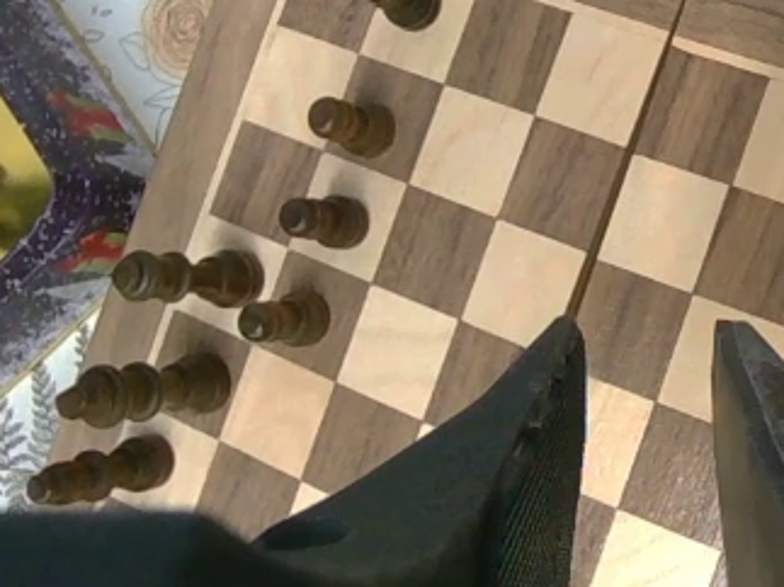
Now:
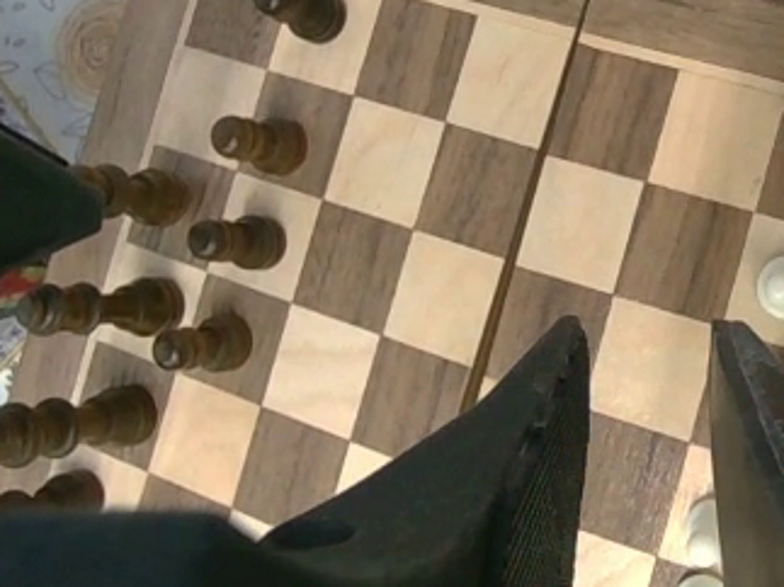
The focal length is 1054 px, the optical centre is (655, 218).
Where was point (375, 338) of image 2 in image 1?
[452, 322]
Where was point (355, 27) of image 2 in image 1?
[449, 18]
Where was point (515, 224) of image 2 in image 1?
[599, 219]
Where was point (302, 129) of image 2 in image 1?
[391, 114]
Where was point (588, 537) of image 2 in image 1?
[654, 529]
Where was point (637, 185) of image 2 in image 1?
[722, 188]
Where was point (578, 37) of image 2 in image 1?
[672, 40]
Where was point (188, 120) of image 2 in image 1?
[277, 98]
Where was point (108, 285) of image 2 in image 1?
[191, 255]
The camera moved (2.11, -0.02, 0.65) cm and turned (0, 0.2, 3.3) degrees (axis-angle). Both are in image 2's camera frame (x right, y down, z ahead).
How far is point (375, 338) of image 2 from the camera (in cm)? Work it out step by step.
In image 1: (452, 322)
Lens distortion: small
Without the rotation = (452, 322) rotated by (0, -0.2, -3.3) degrees = (455, 334)
Parallax in x = 455 - 375 = 80 px
Pixels from centre = 455 - 655 = -200 px
Depth = (focal length · move right - pixels from centre · move ahead) / parallax = (1054 · 2.11 - (-200) · 0.65) / 80 = (2223.94 - (-130)) / 80 = 2353.94 / 80 = 29.4 cm
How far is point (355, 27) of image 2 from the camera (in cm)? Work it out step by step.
In image 1: (449, 18)
Lens distortion: small
Without the rotation = (449, 18) rotated by (0, -0.2, -3.3) degrees = (434, 30)
Parallax in x = 434 - 355 = 79 px
Pixels from centre = 434 - 655 = -221 px
Depth = (focal length · move right - pixels from centre · move ahead) / parallax = (1054 · 2.11 - (-221) · 0.65) / 79 = (2223.94 - (-143.65)) / 79 = 2367.59 / 79 = 30.0 cm
